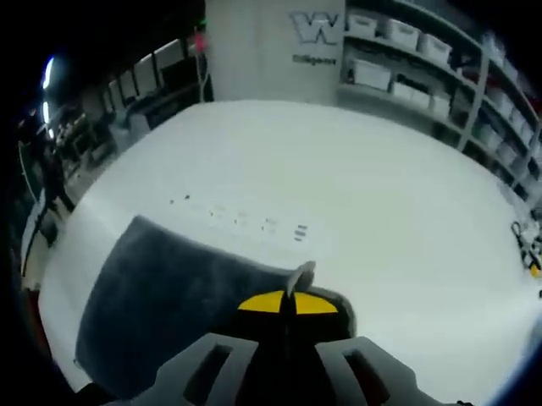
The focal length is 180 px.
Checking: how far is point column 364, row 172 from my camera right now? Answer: Its depth is about 318 millimetres.
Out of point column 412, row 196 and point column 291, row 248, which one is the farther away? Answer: My answer is point column 412, row 196.
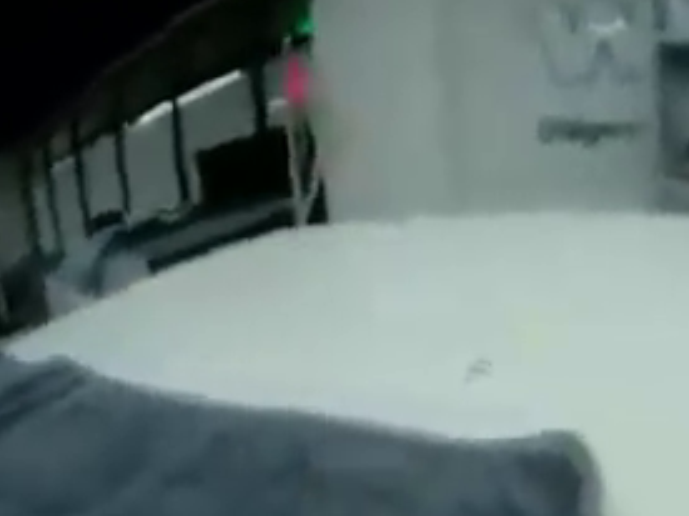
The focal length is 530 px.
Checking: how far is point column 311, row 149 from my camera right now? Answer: Its depth is about 2688 millimetres.
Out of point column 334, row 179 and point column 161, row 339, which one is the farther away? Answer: My answer is point column 334, row 179.
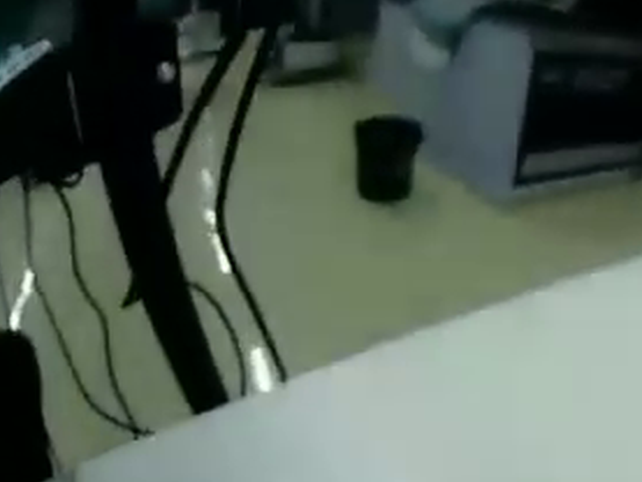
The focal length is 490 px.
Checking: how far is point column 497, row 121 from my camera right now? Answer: Its depth is about 1679 millimetres.
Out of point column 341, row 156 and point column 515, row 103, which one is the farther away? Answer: My answer is point column 341, row 156.
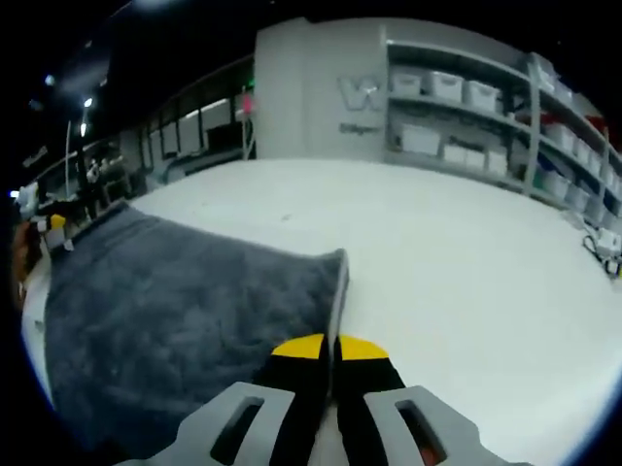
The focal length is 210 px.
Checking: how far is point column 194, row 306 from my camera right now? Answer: Its depth is about 134 millimetres.
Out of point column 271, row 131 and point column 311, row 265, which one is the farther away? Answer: My answer is point column 271, row 131.
